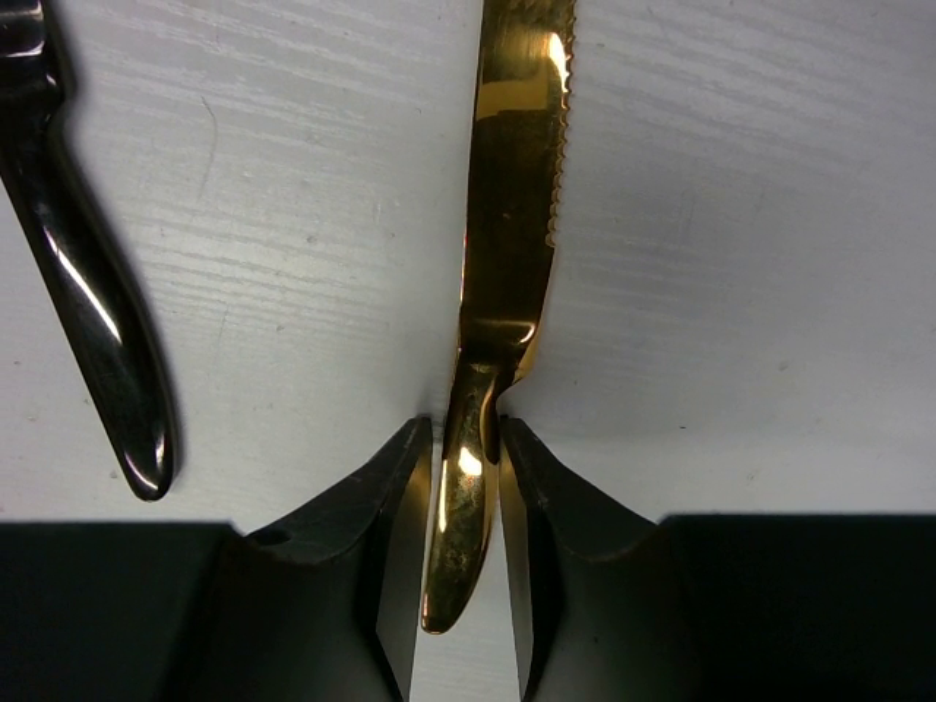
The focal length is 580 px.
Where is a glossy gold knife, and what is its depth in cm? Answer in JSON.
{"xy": [521, 98], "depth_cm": 10.6}
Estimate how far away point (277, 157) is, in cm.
11.4
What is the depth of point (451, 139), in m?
0.112
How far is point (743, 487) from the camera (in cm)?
15.8
